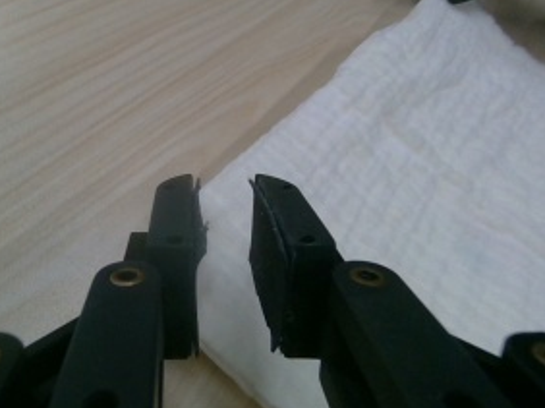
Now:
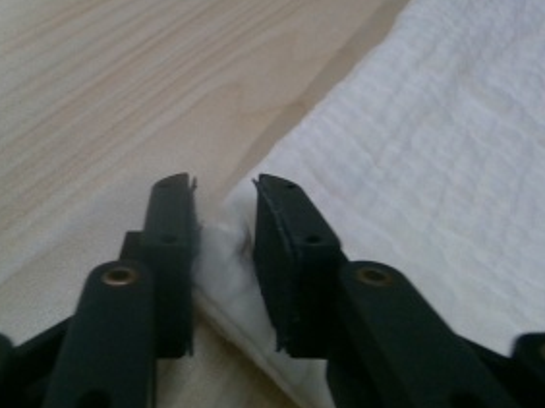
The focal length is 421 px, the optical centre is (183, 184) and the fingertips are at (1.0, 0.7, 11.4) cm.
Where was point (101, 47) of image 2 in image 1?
[82, 112]
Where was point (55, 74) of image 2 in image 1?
[39, 136]
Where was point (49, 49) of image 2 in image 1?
[34, 112]
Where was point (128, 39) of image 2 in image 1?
[106, 105]
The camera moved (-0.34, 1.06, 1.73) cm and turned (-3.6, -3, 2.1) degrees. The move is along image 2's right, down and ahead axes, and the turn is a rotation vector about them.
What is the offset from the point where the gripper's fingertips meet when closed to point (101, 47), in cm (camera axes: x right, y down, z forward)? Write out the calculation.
In image 1: (82, 112)
Lens distortion: small
Corrected for the turn = (82, 112) rotated by (3.6, 3, -2.1) degrees = (101, 89)
Shift in y = 89 - 47 = 42 px
Pixels from centre = 89 - 184 = -95 px
Depth = (focal length × move down - pixels from centre × move ahead) / shift = (421 × 1.06 - (-95) × 1.73) / 42 = (446.26 - (-164.35)) / 42 = 610.61 / 42 = 14.5 cm
Right of the camera = (x - centre x) × depth / focal length = (101 - 183) × 14.5 / 421 = -2.8 cm
Down from the camera = (y - centre y) × depth / focal length = (47 - 184) × 14.5 / 421 = -4.7 cm
From the fingertips = (right, down, depth) - fingertips = (-2.8, -4.7, 14.5) - (1.0, 0.7, 11.4) = (-3.8, -5.4, 3.1) cm
If I closed now, would that point be between the fingertips? no
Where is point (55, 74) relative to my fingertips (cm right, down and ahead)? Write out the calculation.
In image 1: (39, 136)
Lens distortion: small
Corrected for the turn = (39, 136) rotated by (3.6, 3, -2.1) degrees = (60, 115)
Shift in y = 115 - 74 = 41 px
Pixels from centre = 115 - 184 = -69 px
Depth = (focal length × move down - pixels from centre × move ahead) / shift = (421 × 1.06 - (-69) × 1.73) / 41 = (446.26 - (-119.37)) / 41 = 565.63 / 41 = 13.8 cm
Right of the camera = (x - centre x) × depth / focal length = (55 - 183) × 13.8 / 421 = -4.2 cm
Down from the camera = (y - centre y) × depth / focal length = (74 - 184) × 13.8 / 421 = -3.6 cm
From the fingertips = (right, down, depth) - fingertips = (-4.2, -3.6, 13.8) - (1.0, 0.7, 11.4) = (-5.2, -4.3, 2.4) cm
If I closed now, would that point be between the fingertips? no
